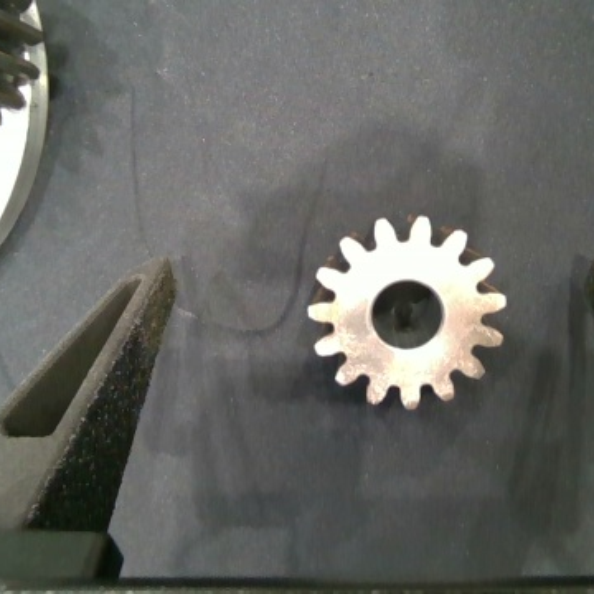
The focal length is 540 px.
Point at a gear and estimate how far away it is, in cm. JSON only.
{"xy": [416, 263], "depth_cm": 11.0}
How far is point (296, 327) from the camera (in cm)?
14.1
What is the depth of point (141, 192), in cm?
13.8
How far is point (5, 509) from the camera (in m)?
0.066
